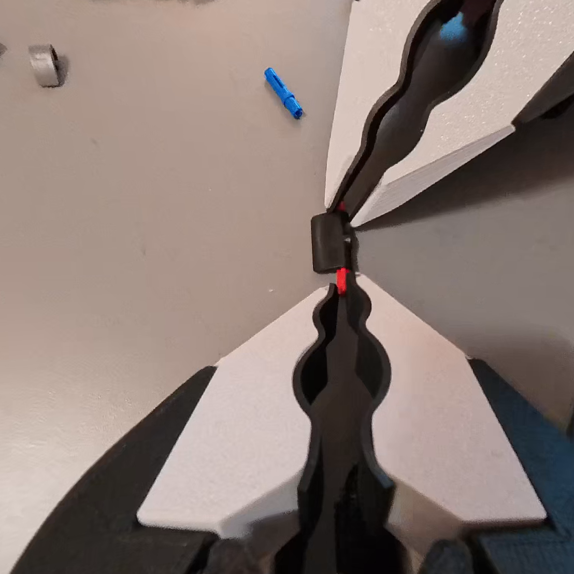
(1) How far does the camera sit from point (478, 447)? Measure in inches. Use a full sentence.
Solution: From where the picture was taken, point (478, 447) is about 2.7 inches away.
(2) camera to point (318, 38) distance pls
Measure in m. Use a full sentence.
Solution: The depth of point (318, 38) is 0.204 meters.
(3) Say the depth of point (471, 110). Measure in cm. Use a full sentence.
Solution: Point (471, 110) is at a depth of 12.8 centimeters.
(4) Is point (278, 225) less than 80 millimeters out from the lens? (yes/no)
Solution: No
